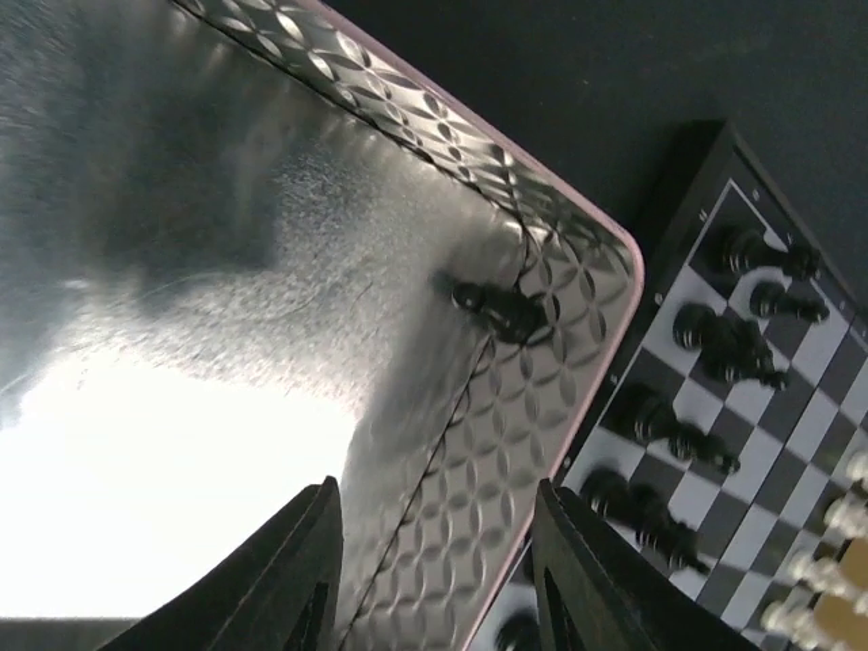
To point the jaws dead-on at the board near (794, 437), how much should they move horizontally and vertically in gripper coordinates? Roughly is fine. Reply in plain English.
Move 17 cm right and 8 cm down.
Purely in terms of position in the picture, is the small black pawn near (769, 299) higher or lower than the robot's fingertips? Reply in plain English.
The small black pawn near (769, 299) is higher in the picture.
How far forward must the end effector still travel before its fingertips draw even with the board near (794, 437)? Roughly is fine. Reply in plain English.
The board is 14 cm ahead.
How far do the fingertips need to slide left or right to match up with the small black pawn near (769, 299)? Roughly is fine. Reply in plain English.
Close to 12 cm right.
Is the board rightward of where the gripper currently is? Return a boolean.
true
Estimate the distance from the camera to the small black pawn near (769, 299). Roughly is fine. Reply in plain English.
20 cm, roughly.
